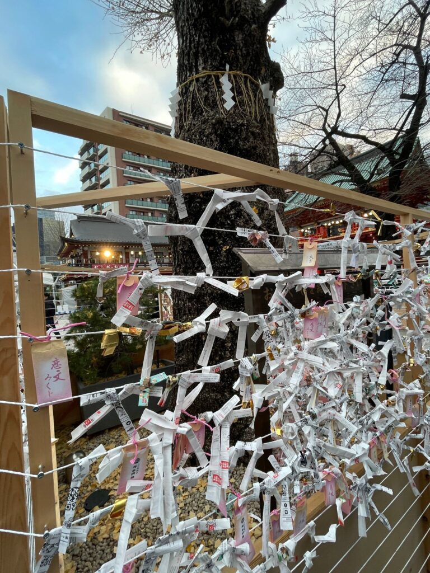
Q1. Is the vertical wooden post seen at (31, 318) small enough across to fit a 0.087m opening?
a) No
b) Yes
A1. b)

Q2. The vertical wooden post seen at (31, 318) or the planter box, farther from camera?
a) the vertical wooden post
b) the planter box
A2. b)

